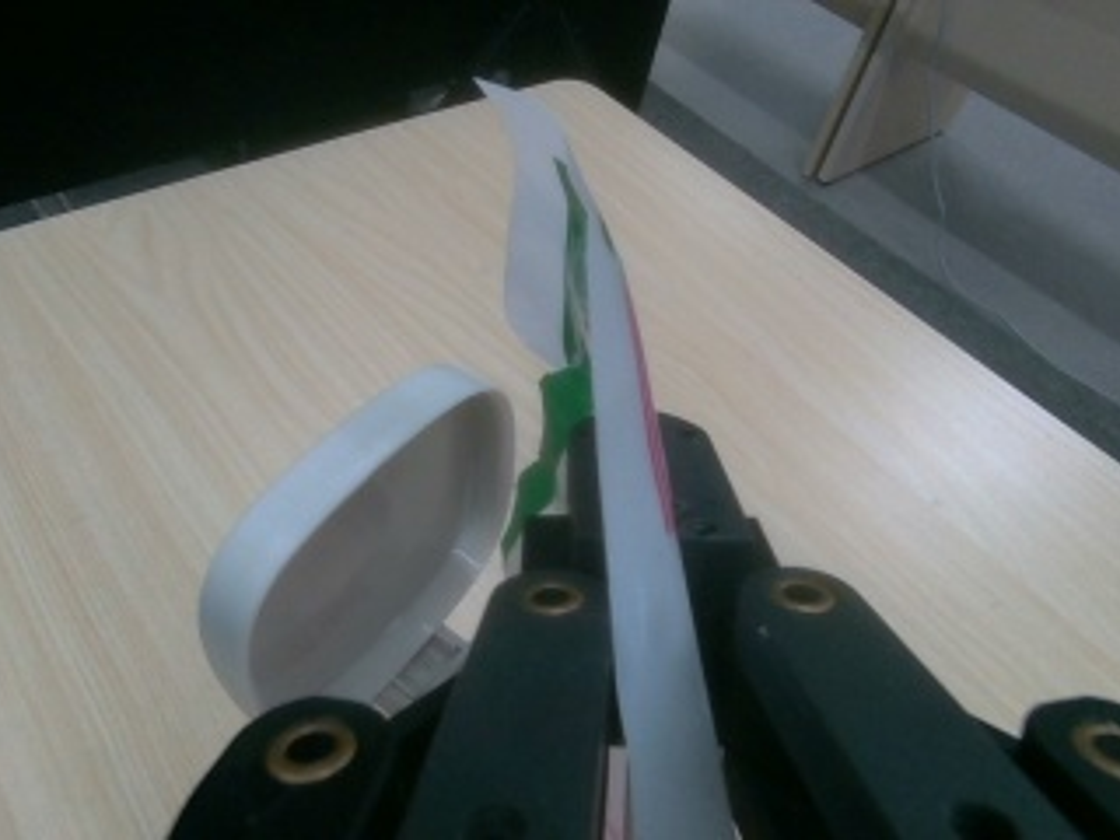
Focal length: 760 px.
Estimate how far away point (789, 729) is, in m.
0.057
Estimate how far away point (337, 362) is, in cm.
36.8
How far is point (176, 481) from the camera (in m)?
0.317
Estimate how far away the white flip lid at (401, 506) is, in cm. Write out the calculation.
True span ~ 7.1 cm
Opposite edges: (228, 695), (503, 397)
Span in the image = sqrt((503 - 228)**2 + (695 - 397)**2) = 405 px
Depth = focal length * true span / span in the image = 760 * 7.1 / 405 = 13.3 cm
